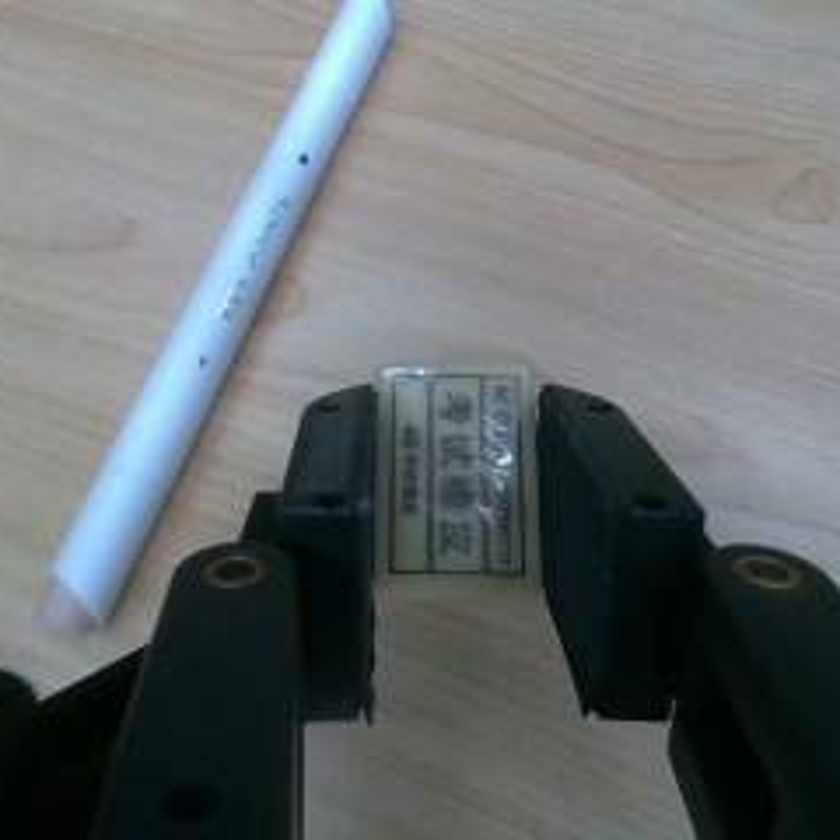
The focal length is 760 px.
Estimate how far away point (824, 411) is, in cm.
14.1
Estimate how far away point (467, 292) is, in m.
0.15
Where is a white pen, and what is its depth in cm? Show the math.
Position in the image: (120, 505)
Edges: (192, 301), (248, 329)
Size in pixels = √((248 - 192)² + (329 - 301)²) = 63 px
Physical size ≈ 1.2 cm
Distance = focal length × physical size / size in pixels = 760 × 1.2 / 63 = 14.5 cm
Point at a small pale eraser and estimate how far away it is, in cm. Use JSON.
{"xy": [456, 411], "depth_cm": 11.0}
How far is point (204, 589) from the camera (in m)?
0.07
